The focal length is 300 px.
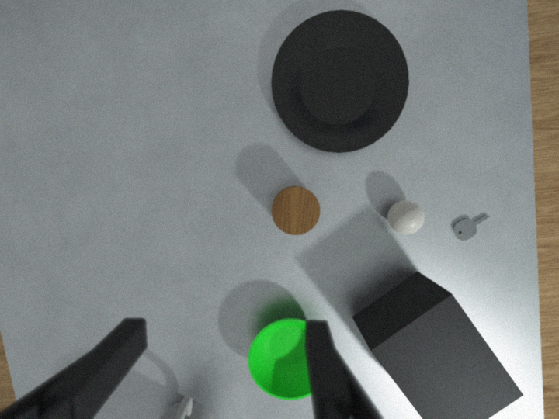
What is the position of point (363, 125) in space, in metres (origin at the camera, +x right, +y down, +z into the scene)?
(0.101, -0.101, 0.358)

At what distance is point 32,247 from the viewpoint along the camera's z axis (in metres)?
0.38

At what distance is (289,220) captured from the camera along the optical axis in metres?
0.34

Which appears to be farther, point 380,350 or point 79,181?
point 79,181

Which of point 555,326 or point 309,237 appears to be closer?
point 309,237

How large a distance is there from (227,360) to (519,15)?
1.840 feet

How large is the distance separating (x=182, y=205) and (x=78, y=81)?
19.2 cm

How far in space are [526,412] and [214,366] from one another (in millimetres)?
427

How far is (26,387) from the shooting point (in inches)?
15.66

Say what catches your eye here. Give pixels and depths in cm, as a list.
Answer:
- box (435, 352): 31.5 cm
- key (466, 227): 37.7 cm
- ball (405, 217): 34.0 cm
- plate (340, 81): 35.8 cm
- cylinder (295, 210): 33.6 cm
- bowl (281, 360): 39.2 cm

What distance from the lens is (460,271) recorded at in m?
0.39

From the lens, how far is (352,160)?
1.220ft

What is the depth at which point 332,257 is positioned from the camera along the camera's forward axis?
15.10 inches

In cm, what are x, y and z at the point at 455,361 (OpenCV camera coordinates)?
(18.6, 16.2, 31.7)

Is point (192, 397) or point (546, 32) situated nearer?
point (192, 397)

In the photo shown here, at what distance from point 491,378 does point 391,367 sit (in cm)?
10.8

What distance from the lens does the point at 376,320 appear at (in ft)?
1.15

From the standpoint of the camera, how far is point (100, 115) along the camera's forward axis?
0.36 m
